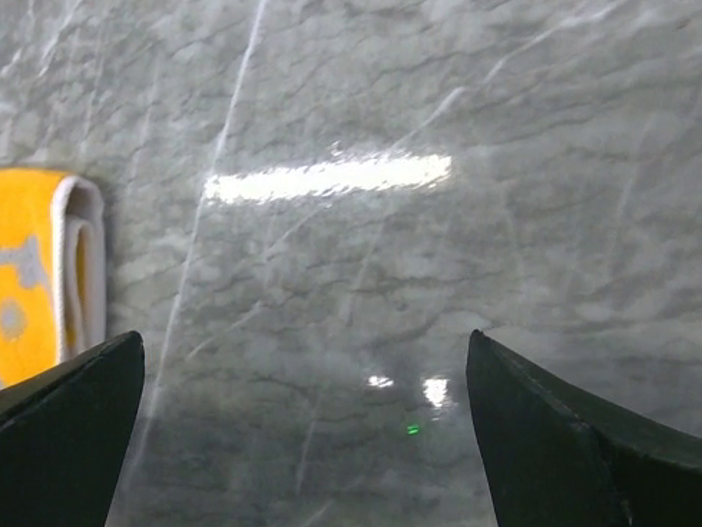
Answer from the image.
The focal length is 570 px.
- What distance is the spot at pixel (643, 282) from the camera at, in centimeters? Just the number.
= 16.7
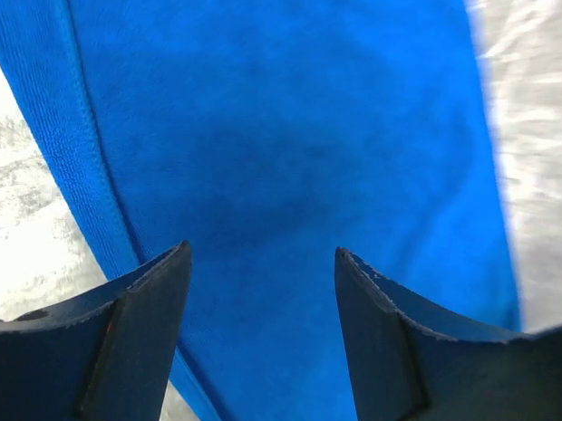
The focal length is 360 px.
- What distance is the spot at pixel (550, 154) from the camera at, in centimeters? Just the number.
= 31.0
